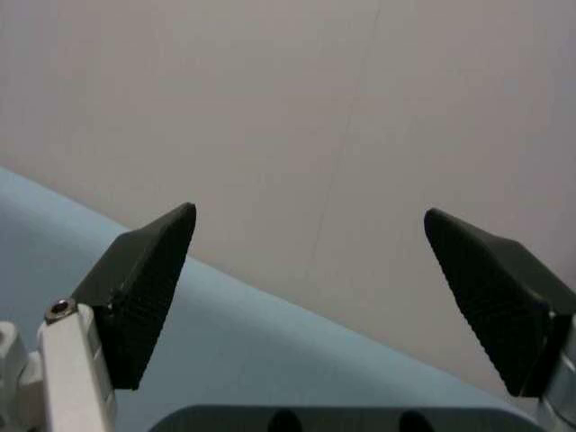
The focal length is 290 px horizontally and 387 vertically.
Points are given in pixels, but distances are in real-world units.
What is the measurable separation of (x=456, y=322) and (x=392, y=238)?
22.7 cm

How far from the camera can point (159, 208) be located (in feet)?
2.131

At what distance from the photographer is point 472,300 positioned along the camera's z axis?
0.099 meters

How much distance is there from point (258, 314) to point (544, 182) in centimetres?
67.1

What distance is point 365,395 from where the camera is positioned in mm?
591

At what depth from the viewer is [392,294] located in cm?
67.8

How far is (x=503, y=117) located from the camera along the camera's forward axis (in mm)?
639

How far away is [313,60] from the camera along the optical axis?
0.611 metres

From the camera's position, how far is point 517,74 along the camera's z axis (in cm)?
63.0

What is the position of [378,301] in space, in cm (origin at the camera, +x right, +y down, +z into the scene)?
(21.6, 14.8, 67.8)

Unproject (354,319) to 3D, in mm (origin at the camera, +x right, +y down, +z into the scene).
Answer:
(159, 180, 679)

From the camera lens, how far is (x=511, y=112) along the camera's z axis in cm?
63.8

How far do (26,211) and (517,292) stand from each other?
75.3cm

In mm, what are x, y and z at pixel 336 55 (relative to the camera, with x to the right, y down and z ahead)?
(105, -253, 609)

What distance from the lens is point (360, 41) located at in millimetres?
605

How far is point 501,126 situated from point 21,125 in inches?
40.98

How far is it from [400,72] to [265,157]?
318 millimetres

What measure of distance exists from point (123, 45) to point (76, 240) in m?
0.316
